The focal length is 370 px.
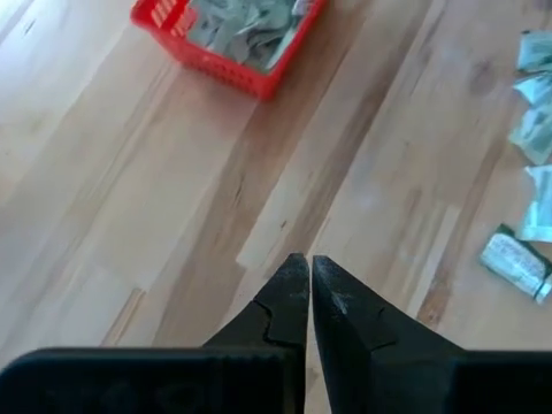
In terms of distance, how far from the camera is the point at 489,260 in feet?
0.864

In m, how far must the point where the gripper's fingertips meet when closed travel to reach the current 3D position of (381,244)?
0.174

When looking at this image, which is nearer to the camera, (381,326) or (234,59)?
(381,326)

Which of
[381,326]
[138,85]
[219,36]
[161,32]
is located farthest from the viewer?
[138,85]

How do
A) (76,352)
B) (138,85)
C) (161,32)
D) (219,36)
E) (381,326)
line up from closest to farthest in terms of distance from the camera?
(76,352) < (381,326) < (161,32) < (219,36) < (138,85)

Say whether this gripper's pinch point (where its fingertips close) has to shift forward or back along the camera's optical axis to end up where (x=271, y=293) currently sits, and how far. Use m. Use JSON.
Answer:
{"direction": "back", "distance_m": 0.031}

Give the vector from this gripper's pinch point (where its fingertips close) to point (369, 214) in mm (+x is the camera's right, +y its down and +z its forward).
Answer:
(59, -15, 167)

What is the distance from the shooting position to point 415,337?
0.202 feet

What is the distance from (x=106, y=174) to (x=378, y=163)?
0.211 meters

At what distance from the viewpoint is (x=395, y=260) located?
0.878 ft

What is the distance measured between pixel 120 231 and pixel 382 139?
0.212 m

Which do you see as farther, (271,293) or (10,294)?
(10,294)

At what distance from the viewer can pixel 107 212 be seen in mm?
282

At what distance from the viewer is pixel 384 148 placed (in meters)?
0.288

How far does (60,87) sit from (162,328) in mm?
214

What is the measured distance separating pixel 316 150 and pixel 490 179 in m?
0.133

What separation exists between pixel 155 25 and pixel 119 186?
12.1cm

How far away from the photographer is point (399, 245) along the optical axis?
0.270 meters

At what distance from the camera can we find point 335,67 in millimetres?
305

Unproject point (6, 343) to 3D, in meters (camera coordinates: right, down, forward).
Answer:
(-0.191, 0.097, 0.262)

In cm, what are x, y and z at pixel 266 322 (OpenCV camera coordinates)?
(-0.2, 2.1, 6.6)

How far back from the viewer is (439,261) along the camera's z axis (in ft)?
0.874

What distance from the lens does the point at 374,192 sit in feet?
0.918

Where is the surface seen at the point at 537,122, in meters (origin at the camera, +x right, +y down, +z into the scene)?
(0.202, -0.065, 0.284)

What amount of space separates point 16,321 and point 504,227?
36.0 centimetres

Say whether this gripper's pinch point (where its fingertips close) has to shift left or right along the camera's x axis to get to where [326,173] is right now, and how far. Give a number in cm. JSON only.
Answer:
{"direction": "right", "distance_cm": 2.7}

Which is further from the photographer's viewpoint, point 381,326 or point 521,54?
point 521,54
